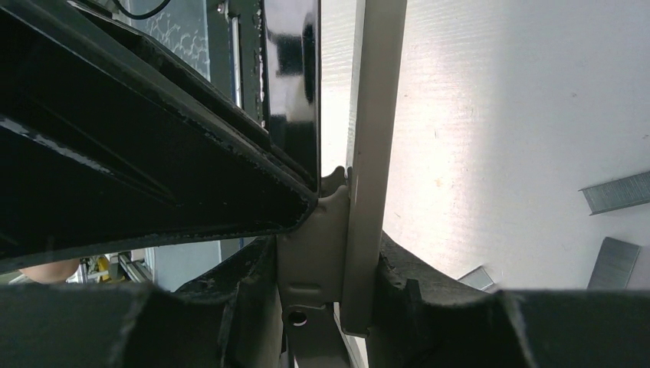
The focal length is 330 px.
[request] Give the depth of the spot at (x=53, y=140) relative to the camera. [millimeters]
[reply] About 75 millimeters from the camera.
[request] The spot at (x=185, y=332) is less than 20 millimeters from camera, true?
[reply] no
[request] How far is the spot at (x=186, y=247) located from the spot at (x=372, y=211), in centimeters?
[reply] 55.9 centimeters or so.
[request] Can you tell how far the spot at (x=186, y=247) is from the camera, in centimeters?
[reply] Roughly 57.3 centimeters from the viewpoint.
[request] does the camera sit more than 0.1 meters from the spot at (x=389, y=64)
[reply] no
